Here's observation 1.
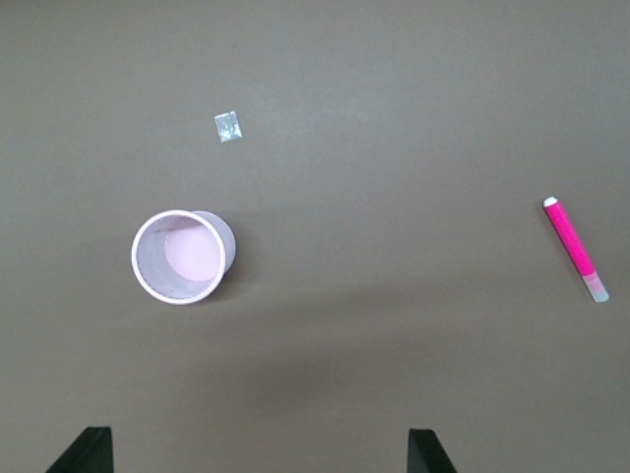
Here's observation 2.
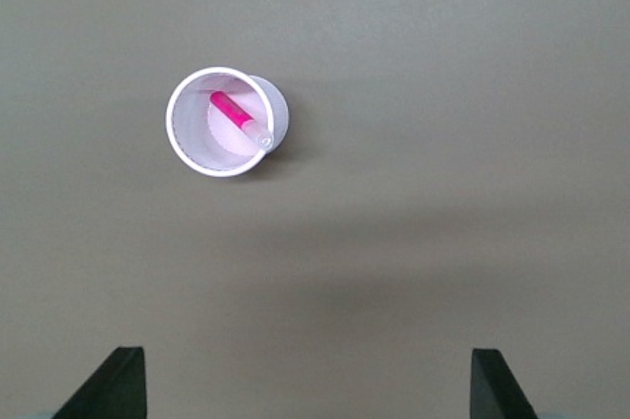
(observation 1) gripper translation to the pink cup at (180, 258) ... 0.120 meters to the left, then 0.017 meters up, then 0.412 meters forward
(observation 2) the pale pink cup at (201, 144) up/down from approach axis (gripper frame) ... 0.039 meters up
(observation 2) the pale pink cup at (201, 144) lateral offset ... 0.123 meters to the left
